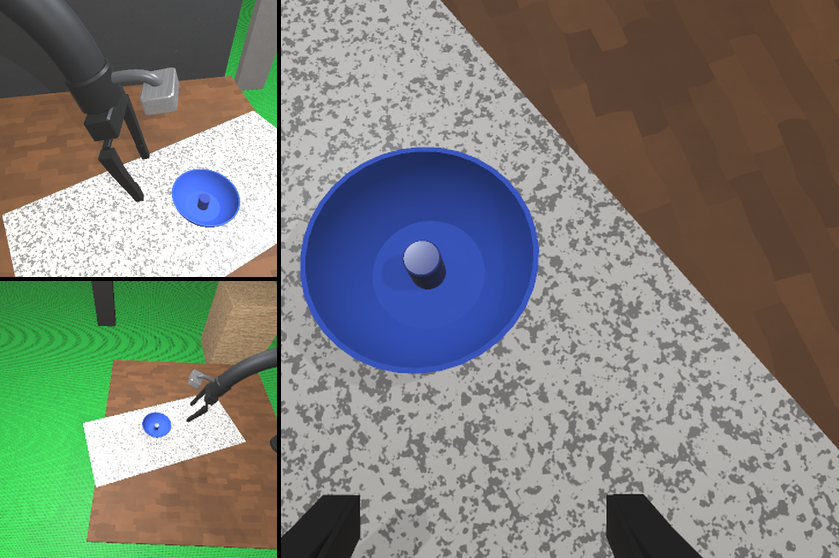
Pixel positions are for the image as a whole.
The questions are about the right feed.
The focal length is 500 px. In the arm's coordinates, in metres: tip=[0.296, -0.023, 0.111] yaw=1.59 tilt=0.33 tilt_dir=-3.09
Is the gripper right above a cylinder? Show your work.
Cylinder: at (424, 264)
Where the gripper would land: (491, 474)
Offset right in the picture: about -0.036 m
Offset up in the picture: about 0.112 m
Picture right, in the arm's axes = (cos(yaw), sin(yaw)) = (cos(1.59), sin(1.59)) = (-0.019, 1.000)
Picture up, in the arm's axes = (-sin(yaw), cos(yaw)) = (-1.000, -0.019)
Move = offset right * picture right + offset up * picture up = -0.036 * (-0.019, 1.000) + 0.112 * (-1.000, -0.019) = (-0.111, -0.038) m
Goal = tip + move = (0.296, -0.023) + (-0.111, -0.038) = (0.185, -0.061) m
Distance to move = sqrt((-0.111)^2 + (-0.038)^2) = 0.117 m
Lined up (within 0.02 m)? 0.117 >= 0.02, so no
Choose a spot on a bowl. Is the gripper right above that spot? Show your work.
Bowl: at (374, 276)
Where the gripper would land: (491, 474)
Offset right in the picture: about -0.071 m
Offset up in the picture: about 0.114 m
Picture right, in the arm's axes = (cos(yaw), sin(yaw)) = (cos(1.59), sin(1.59)) = (-0.019, 1.000)
Picture up, in the arm's axes = (-sin(yaw), cos(yaw)) = (-1.000, -0.019)
Move = offset right * picture right + offset up * picture up = -0.071 * (-0.019, 1.000) + 0.114 * (-1.000, -0.019) = (-0.113, -0.073) m
Goal = tip + move = (0.296, -0.023) + (-0.113, -0.073) = (0.183, -0.096) m
Distance to move = sqrt((-0.113)^2 + (-0.073)^2) = 0.135 m
Lined up (within 0.02 m)? 0.135 >= 0.02, so no
